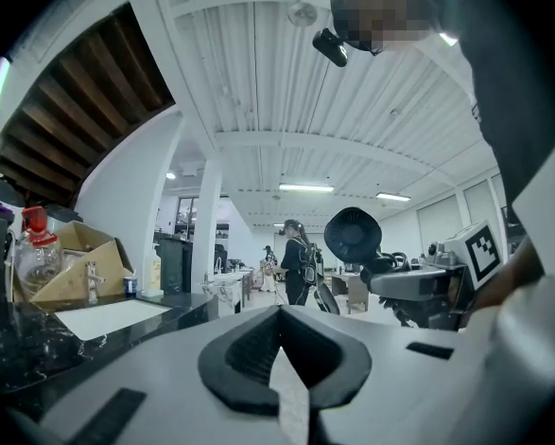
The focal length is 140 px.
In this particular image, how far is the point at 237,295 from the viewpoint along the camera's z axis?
1.49m

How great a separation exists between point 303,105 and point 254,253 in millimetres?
3826

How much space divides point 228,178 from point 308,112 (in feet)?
6.62

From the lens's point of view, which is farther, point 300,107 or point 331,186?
point 331,186

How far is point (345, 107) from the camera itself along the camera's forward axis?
4.758 feet

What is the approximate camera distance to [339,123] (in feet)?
5.64

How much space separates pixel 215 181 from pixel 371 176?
326.4 cm

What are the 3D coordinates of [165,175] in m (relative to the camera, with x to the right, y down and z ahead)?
(-1.099, -0.479, 1.172)

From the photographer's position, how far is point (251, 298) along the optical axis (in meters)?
3.59

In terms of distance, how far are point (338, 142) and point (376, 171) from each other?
1427mm

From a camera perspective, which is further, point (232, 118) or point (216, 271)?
point (216, 271)

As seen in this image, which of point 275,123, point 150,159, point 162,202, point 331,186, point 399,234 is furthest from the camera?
point 162,202

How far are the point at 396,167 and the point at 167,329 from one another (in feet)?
12.76

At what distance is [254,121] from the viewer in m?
1.77

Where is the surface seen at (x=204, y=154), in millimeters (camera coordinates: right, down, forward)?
(-1125, -1067, 1981)

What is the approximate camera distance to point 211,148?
6.129 ft

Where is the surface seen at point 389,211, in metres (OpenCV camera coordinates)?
(3.783, -0.415, 4.139)

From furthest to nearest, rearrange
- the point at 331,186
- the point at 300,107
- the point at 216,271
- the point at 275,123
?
the point at 331,186, the point at 216,271, the point at 275,123, the point at 300,107

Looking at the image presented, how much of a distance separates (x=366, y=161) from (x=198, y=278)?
137.28 inches

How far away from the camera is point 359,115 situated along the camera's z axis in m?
1.52

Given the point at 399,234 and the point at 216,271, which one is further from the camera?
the point at 399,234

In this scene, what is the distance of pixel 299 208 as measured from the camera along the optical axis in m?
4.70

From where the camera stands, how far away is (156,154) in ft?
3.75
